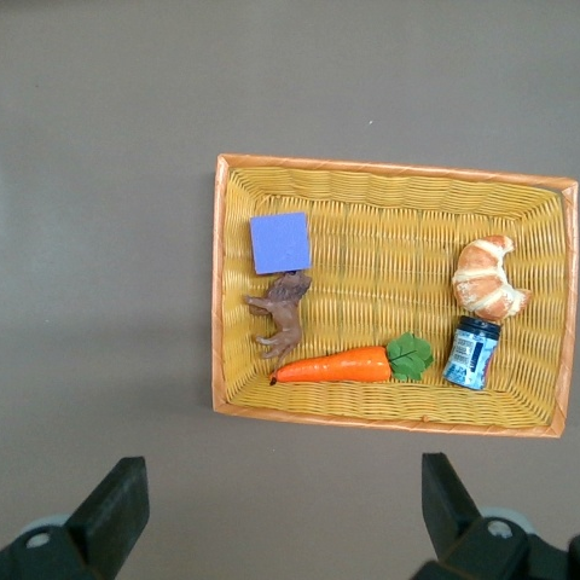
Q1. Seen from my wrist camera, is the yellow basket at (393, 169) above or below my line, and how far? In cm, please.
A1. 14.9 cm up

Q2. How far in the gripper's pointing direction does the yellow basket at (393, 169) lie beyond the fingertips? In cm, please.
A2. 34.5 cm

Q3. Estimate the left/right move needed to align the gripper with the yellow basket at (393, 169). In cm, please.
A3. 9.4 cm to the right

